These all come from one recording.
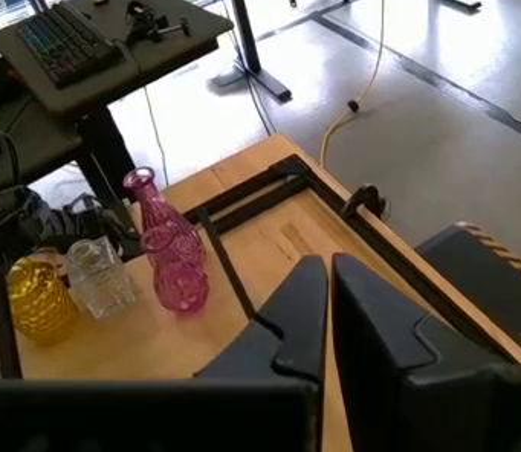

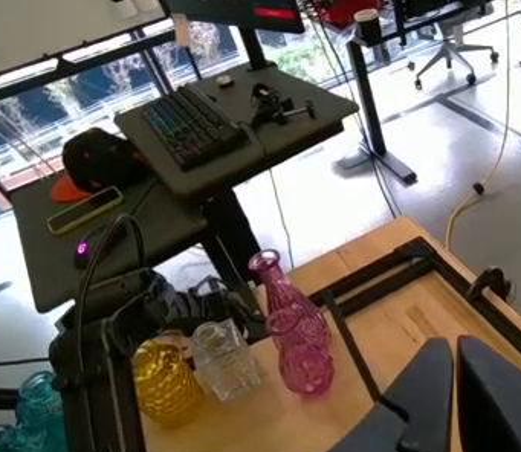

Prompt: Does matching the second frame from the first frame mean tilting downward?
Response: No.

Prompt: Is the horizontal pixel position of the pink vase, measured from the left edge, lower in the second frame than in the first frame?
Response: No.

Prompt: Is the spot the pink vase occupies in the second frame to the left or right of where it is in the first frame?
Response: Right.

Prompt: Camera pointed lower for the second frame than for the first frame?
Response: No.

